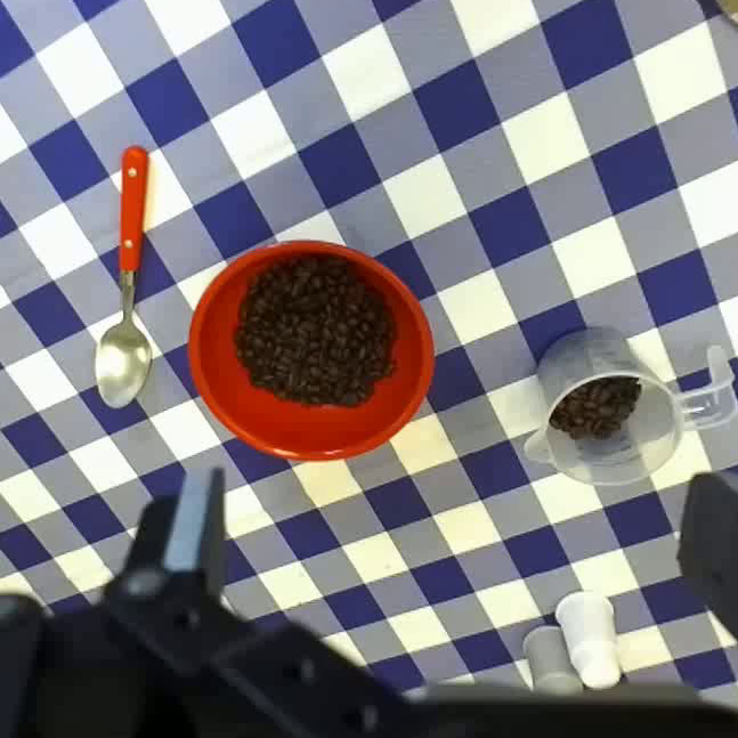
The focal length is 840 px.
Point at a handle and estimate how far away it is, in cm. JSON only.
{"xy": [137, 162], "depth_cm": 56.5}
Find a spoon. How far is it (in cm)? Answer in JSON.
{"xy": [122, 356], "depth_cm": 63.0}
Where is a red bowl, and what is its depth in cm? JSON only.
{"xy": [294, 430], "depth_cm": 61.4}
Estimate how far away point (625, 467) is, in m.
0.579
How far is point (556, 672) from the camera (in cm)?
69.2
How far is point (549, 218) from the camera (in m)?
0.554
